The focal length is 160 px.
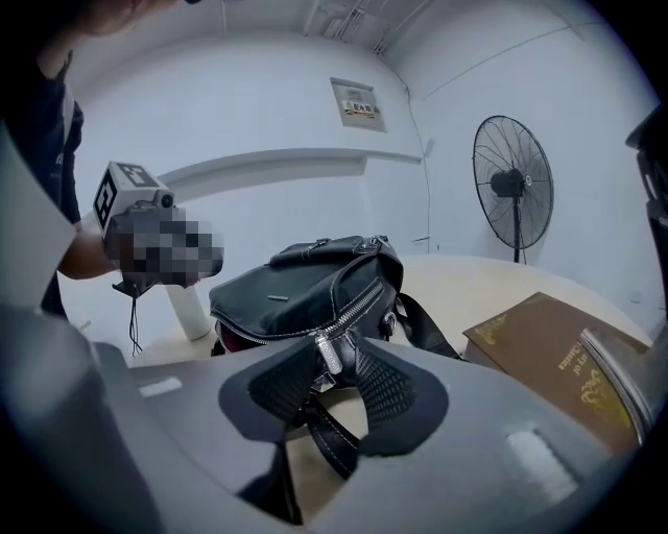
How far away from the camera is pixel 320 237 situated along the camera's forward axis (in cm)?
112.5

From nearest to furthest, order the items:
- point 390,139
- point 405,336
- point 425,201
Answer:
point 405,336 → point 390,139 → point 425,201

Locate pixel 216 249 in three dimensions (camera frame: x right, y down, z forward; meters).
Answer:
(-0.135, -0.014, 0.153)

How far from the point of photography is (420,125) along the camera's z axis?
1.120m

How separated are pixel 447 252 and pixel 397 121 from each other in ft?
4.242

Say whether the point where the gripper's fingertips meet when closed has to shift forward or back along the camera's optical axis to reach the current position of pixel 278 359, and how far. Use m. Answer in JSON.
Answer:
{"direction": "back", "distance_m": 0.036}

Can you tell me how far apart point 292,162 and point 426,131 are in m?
1.267

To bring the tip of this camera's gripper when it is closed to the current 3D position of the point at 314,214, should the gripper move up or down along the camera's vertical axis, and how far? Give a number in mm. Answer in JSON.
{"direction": "up", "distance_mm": 394}

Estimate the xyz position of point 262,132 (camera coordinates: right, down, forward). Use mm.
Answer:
(-459, -811, 769)

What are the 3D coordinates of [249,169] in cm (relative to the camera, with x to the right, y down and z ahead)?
(-57.3, -62.0, 88.8)

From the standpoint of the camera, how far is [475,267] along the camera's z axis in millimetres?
355

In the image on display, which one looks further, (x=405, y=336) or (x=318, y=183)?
(x=318, y=183)

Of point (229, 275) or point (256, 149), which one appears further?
point (229, 275)

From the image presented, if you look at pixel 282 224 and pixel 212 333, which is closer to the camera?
pixel 212 333

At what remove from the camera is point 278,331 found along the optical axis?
13.6 centimetres

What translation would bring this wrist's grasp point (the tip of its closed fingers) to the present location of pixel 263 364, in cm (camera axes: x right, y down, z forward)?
(-2.8, -0.4, -4.3)

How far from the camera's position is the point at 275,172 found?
0.950m

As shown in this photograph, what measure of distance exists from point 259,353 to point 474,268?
0.507 metres

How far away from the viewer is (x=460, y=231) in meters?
1.105

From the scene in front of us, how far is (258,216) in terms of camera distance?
3.130 feet

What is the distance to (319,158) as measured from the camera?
1.036 m

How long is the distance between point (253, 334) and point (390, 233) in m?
1.297

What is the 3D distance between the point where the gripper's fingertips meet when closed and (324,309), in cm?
2.9

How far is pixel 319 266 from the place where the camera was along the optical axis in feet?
0.787

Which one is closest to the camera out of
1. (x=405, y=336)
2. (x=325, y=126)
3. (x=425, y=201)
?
(x=405, y=336)

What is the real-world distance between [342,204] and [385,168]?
49.9 centimetres

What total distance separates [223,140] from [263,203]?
0.491 metres
